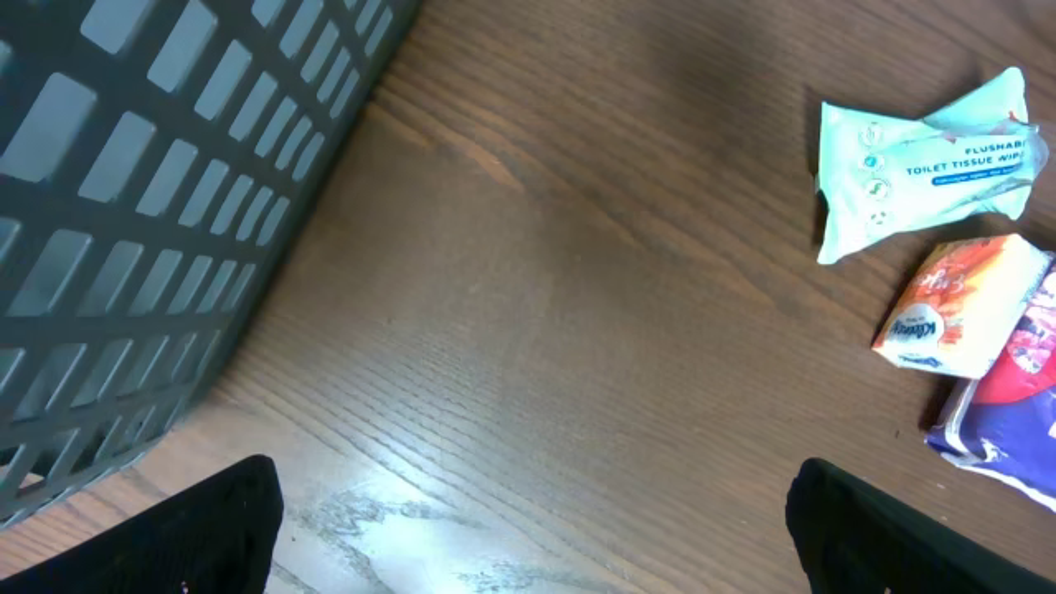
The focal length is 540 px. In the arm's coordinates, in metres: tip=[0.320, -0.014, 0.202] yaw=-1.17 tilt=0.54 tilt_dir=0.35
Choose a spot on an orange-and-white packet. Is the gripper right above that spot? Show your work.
Orange-and-white packet: pixel (947, 329)
Where the gripper would land: (516, 389)
Gap right in the image ≈ 0.216 m
Gap up in the image ≈ 0.036 m
Image right, in the arm's axes = (cos(yaw), sin(yaw)) = (cos(-1.17), sin(-1.17)) = (0.390, -0.921)
Image up, in the arm's axes = (-sin(yaw), cos(yaw)) = (0.921, 0.390)
Move = gap right * image right + gap up * image up = 0.216 * (0.390, -0.921) + 0.036 * (0.921, 0.390) = (0.117, -0.185) m
Goal = tip + move = (0.320, -0.014) + (0.117, -0.185) = (0.437, -0.199) m
Distance to move = sqrt(0.117^2 + (-0.185)^2) = 0.219 m
Lined up (within 0.02 m)? 0.219 >= 0.02, so no
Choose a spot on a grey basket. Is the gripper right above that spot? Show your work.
Grey basket: pixel (182, 101)
Where the gripper would land: (516, 389)
Gap right in the image ≈ -0.105 m
Gap up in the image ≈ 0.098 m
Image right, in the arm's axes = (cos(yaw), sin(yaw)) = (cos(-1.17), sin(-1.17)) = (0.390, -0.921)
Image up, in the arm's axes = (-sin(yaw), cos(yaw)) = (0.921, 0.390)
Move = gap right * image right + gap up * image up = -0.105 * (0.390, -0.921) + 0.098 * (0.921, 0.390) = (0.049, 0.135) m
Goal = tip + move = (0.320, -0.014) + (0.049, 0.135) = (0.369, 0.121) m
Distance to move = sqrt(0.049^2 + 0.135^2) = 0.144 m
Lined up (within 0.02 m)? 0.144 >= 0.02, so no
